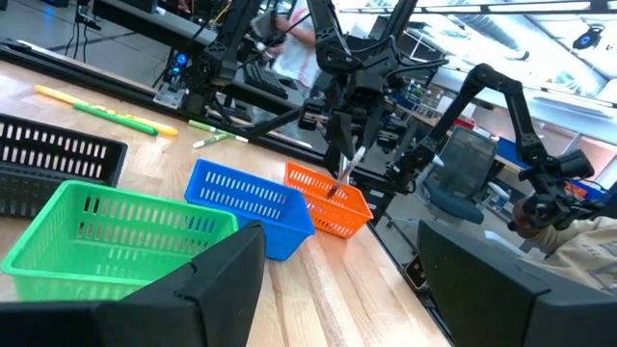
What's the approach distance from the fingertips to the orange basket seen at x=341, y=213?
I'd say 35 centimetres.

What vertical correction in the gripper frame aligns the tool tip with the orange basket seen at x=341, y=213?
It's 17 centimetres down.

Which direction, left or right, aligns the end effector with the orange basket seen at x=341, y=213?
Right for the orange basket seen at x=341, y=213.

